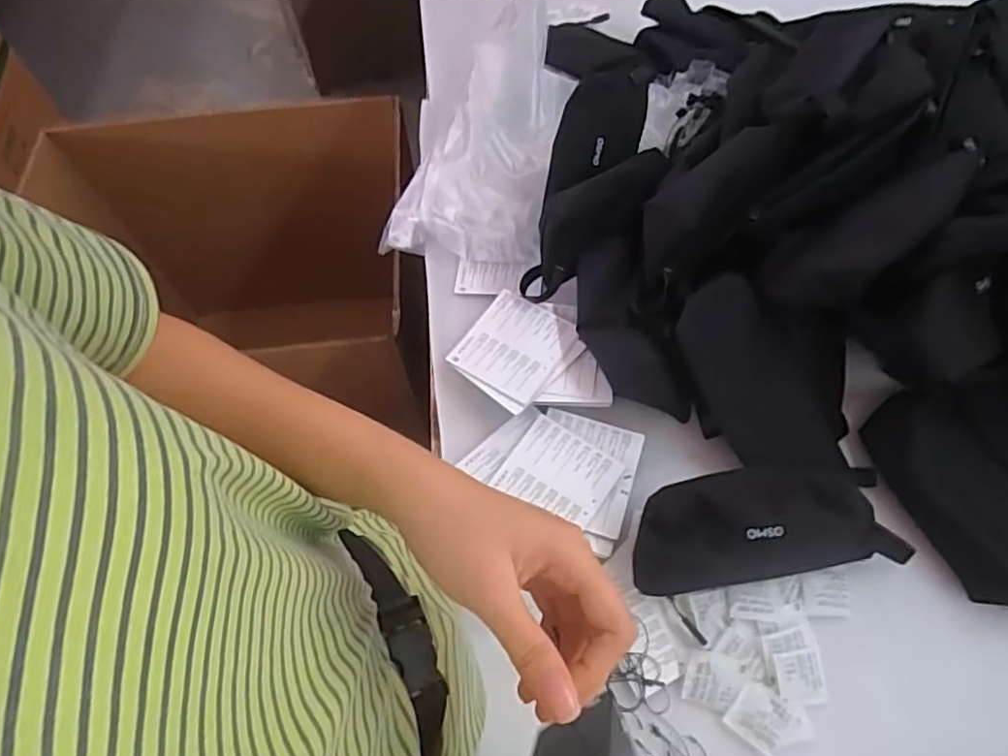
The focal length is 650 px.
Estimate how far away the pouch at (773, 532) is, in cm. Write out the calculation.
Opposite edges: (633, 582), (907, 543)
True size ≈ 21.6 cm
Size in pixels = √((907 − 633)² + (582 − 543)²) = 277 px
Depth = focal length × true size / size in pixels = 650 × 21.6 / 277 = 50.7 cm
